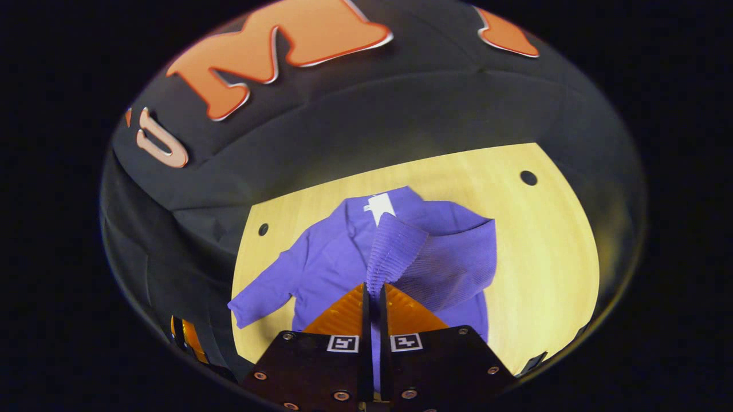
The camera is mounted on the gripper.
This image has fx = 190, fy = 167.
Operator: Please verify whether the lens is less than 40 in from pixel (420,177).
Robot: yes
Operator: Is the distance from the camera to pixel (252,116) smaller than the distance from the camera to pixel (383,132)?
Robot: yes
Operator: Work out how far pixel (305,234) is from the camera's viewpoint. Measure in inches. A rough figure will do. Just the number.
Robot: 19
Operator: How far is pixel (252,116) away from pixel (496,308) (inches)? A rough figure will do. Just the number.
Robot: 24
Operator: Would you say pixel (430,99) or pixel (217,228) is farther from the camera?
Robot: pixel (217,228)
